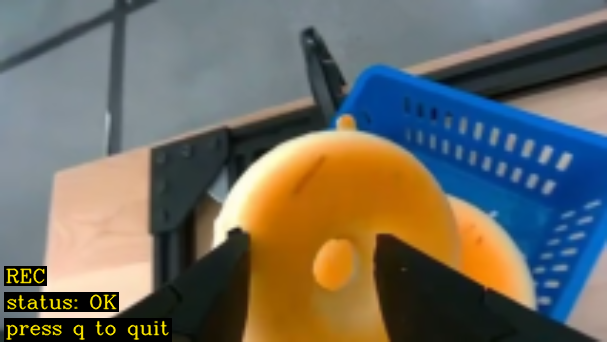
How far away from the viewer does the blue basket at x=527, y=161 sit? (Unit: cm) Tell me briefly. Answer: Depth: 19.1 cm.
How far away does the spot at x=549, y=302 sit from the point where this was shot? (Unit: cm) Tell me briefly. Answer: It's 15.8 cm away.
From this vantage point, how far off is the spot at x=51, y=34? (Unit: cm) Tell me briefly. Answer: Around 184.3 cm.
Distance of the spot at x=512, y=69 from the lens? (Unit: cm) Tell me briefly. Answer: Its depth is about 22.7 cm.
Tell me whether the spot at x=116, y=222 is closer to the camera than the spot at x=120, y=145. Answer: Yes
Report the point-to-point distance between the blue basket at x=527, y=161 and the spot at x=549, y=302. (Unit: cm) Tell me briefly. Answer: Best guess: 6.2 cm.
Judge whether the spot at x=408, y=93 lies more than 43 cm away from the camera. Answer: No
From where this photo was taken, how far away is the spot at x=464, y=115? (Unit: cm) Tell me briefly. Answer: Depth: 18.9 cm.
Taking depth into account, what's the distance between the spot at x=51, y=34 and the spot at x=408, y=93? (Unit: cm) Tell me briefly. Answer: My estimate is 212.8 cm.
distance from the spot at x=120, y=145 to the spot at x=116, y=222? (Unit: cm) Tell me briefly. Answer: It comes to 128.6 cm.
